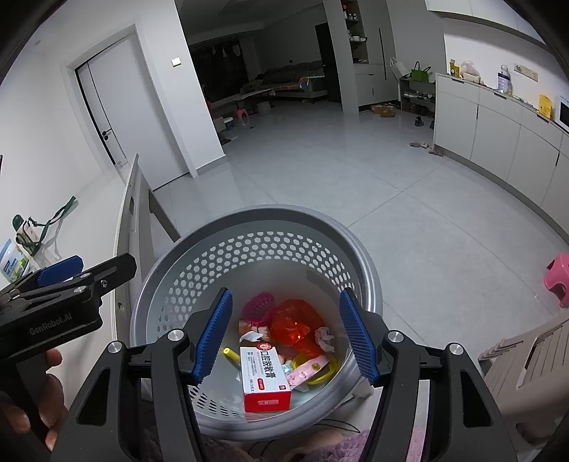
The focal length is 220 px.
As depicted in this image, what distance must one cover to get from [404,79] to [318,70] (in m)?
1.933

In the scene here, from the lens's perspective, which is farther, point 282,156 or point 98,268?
point 282,156

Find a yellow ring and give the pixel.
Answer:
(326,372)

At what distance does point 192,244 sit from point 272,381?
0.202 meters

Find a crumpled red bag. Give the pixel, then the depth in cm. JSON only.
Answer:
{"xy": [295, 327], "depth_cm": 32.9}

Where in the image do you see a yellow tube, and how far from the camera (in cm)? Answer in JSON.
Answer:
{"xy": [231, 355], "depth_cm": 34.4}

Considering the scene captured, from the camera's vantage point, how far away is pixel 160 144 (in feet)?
6.592

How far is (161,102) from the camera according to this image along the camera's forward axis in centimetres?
155.8

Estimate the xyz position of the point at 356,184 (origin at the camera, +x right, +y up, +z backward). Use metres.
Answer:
(0.522, 0.423, -1.503)

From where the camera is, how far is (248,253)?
0.323 meters

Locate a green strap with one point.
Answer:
(25, 231)

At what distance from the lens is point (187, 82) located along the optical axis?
1.555m

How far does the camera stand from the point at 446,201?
1.206 metres

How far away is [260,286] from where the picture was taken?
35.8 centimetres

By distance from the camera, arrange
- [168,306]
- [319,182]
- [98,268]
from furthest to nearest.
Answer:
[319,182]
[168,306]
[98,268]

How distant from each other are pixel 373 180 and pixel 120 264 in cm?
166.7

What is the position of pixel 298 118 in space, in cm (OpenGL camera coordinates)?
(20.4, 194.8, -303.0)

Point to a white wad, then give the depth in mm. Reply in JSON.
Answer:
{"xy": [324, 336], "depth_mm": 330}

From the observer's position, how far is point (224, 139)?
9.348 feet

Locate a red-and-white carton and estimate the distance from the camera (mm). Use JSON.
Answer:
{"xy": [265, 379], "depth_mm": 215}

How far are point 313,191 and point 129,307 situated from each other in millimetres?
1450

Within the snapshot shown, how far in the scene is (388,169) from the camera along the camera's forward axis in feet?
5.193

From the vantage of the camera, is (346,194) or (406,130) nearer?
(346,194)
